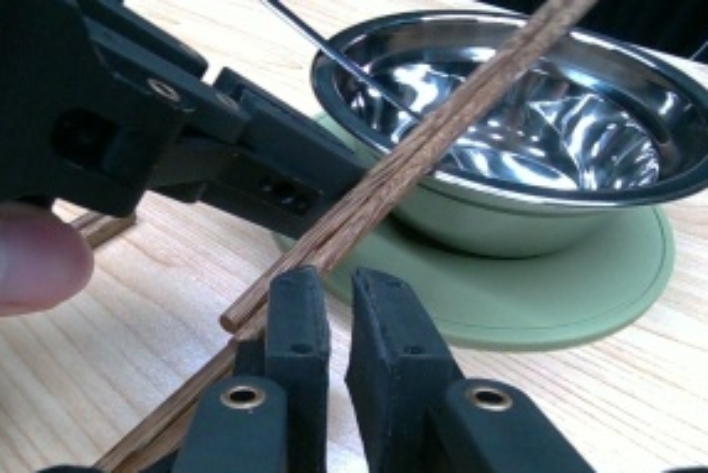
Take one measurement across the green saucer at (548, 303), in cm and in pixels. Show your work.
Real size ≈ 12.1 cm
Edge pixels: (333, 290), (669, 276)
Apparent size = sqrt((669 - 333)^2 + (290 - 276)^2) = 336 px
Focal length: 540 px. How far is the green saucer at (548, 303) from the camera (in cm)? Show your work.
Distance from the camera = focal length * real size / apparent size = 540 * 12.1 / 336 = 19.4 cm
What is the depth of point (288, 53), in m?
0.32
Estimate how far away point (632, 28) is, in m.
1.45
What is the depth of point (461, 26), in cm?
22.6
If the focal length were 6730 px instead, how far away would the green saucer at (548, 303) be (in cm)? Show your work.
Distance from the camera = focal length * real size / apparent size = 6730 * 12.1 / 336 = 242.4 cm
